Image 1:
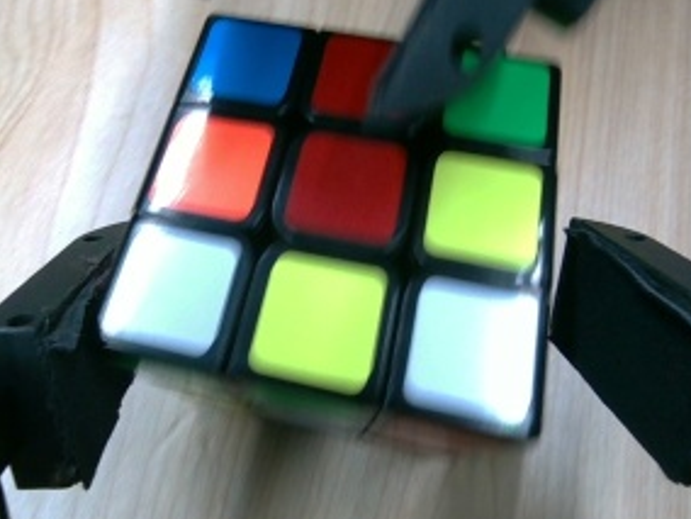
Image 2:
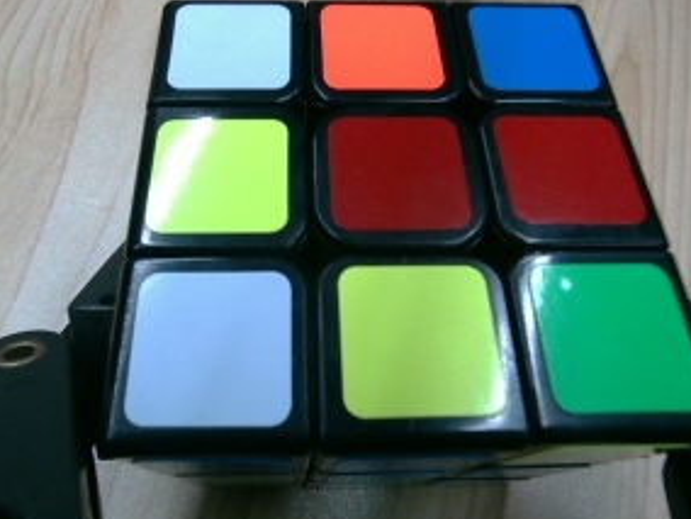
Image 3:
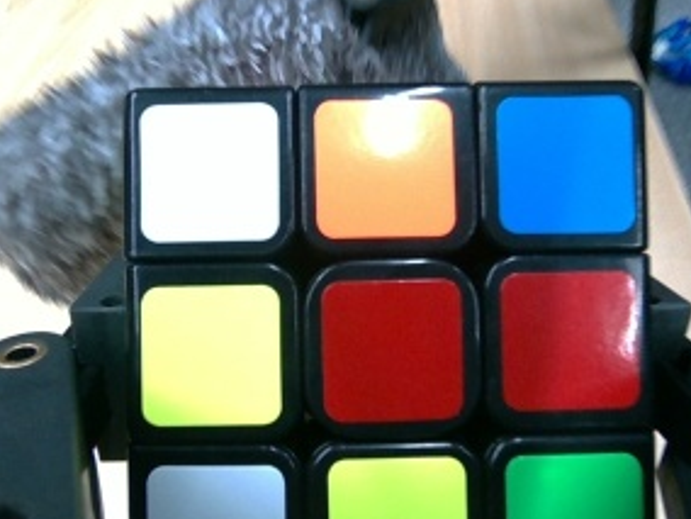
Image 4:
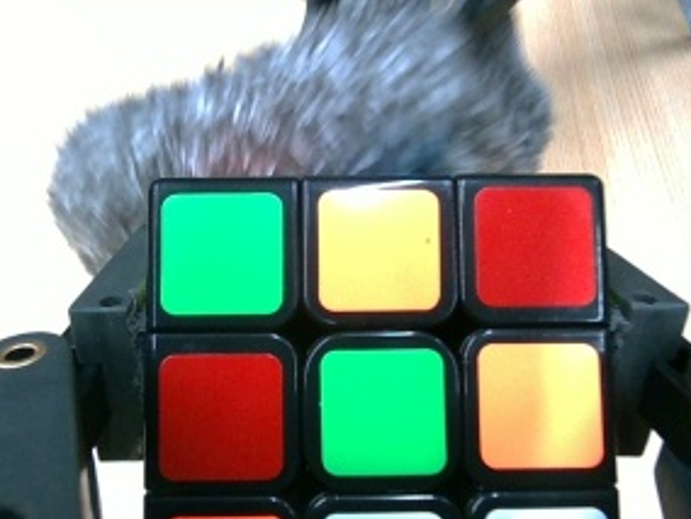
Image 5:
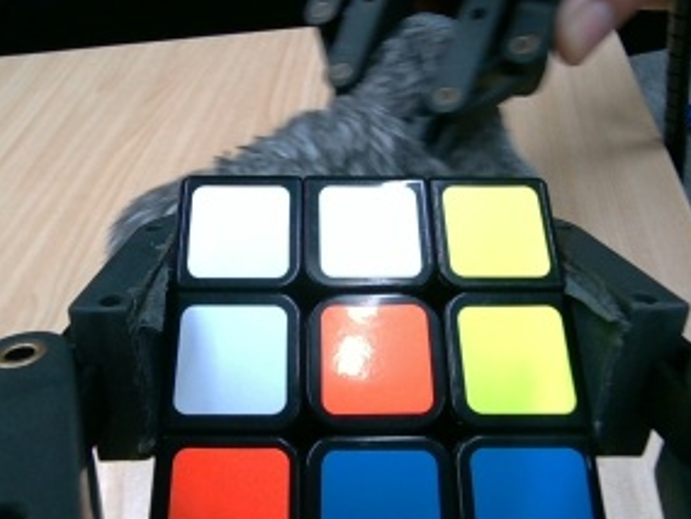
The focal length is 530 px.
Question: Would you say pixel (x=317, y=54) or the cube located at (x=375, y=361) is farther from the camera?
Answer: Pixel (x=317, y=54).

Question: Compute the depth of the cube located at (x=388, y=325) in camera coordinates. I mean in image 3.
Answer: 72 mm.

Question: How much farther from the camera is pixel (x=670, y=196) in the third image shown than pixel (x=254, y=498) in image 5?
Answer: 160 mm.

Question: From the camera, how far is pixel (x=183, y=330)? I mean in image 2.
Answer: 56 mm.

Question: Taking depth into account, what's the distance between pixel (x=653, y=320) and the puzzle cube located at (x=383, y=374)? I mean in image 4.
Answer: 40 mm.

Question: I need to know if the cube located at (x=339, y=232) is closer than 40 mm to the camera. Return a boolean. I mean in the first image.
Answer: False

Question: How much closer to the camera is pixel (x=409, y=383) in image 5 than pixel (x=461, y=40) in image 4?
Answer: 33 mm.

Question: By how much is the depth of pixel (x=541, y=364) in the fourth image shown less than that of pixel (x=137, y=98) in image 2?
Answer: 59 mm.

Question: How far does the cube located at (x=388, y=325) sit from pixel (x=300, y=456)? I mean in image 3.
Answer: 22 mm.

